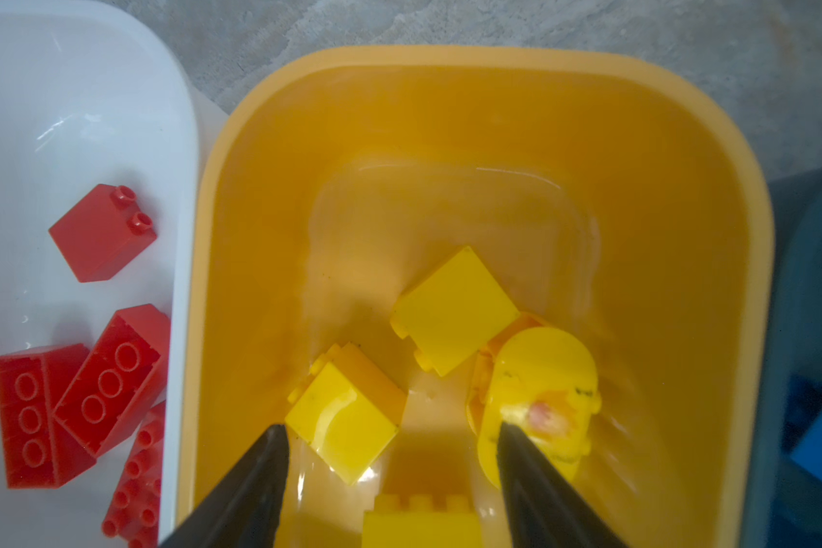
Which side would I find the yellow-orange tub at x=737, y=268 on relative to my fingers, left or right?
With the gripper as reference, the yellow-orange tub at x=737, y=268 sits to the right.

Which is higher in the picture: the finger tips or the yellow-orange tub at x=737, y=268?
The yellow-orange tub at x=737, y=268 is higher in the picture.

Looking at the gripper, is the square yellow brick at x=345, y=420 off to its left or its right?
Compared with the jaws, the square yellow brick at x=345, y=420 is off to the left.

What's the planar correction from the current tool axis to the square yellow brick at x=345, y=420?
Aligning the claw with the square yellow brick at x=345, y=420 in the end effector's frame takes 1.8 cm to the left and 2.8 cm down.

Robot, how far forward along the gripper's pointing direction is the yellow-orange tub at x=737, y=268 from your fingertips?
Counting only the direction the gripper points, the yellow-orange tub at x=737, y=268 is ahead of the jaw tips by 1.4 cm.

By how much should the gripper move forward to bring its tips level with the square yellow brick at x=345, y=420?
Counting only the direction the gripper points, the square yellow brick at x=345, y=420 is ahead of the jaw tips by 2.9 cm.

